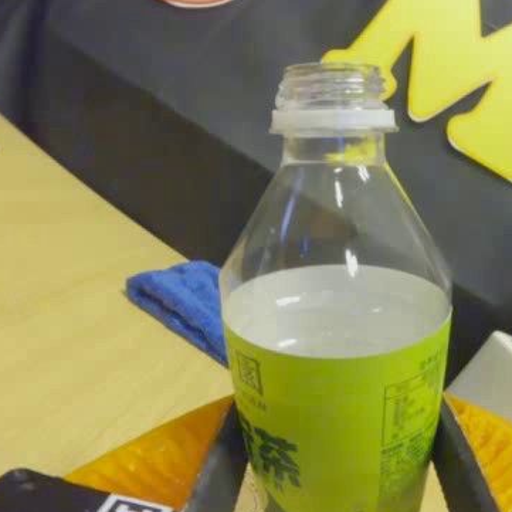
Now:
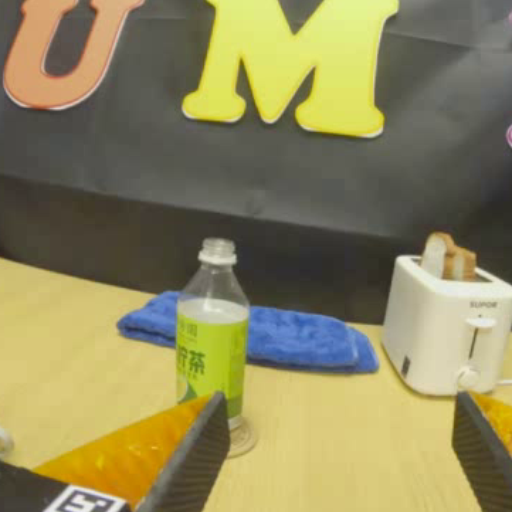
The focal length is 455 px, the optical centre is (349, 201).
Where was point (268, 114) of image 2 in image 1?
[418, 110]
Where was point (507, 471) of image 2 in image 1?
on the gripper
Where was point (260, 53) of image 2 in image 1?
[437, 41]
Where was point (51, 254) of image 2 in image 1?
[81, 162]
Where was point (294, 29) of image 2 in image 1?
[485, 31]
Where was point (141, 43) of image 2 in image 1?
out of view
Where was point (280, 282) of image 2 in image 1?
hidden
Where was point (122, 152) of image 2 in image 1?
[226, 82]
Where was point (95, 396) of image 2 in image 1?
[51, 382]
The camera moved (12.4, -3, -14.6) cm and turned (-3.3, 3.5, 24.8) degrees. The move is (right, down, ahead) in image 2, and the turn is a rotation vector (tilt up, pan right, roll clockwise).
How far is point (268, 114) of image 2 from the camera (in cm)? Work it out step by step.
Match in image 1: (418, 110)
Lens distortion: too large to triangulate
Estimated depth ~ 76.5 cm
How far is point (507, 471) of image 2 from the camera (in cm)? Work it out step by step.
Match in image 1: it moves with the camera, so can't triangulate
Estimated depth ~ 9.1 cm
